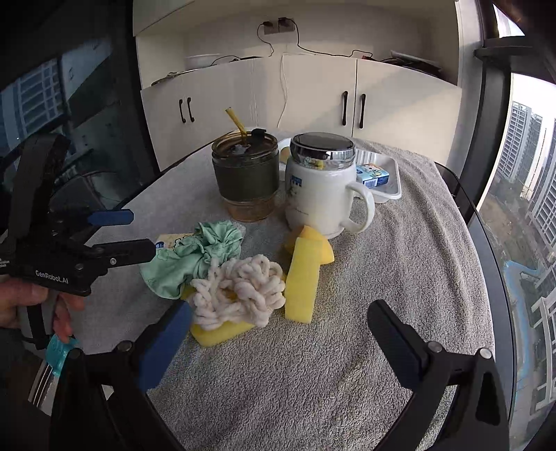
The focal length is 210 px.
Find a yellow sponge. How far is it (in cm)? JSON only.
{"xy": [302, 281], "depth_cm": 16.4}
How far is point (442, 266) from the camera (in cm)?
22.6
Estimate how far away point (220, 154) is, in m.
0.236
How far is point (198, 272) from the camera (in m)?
0.182
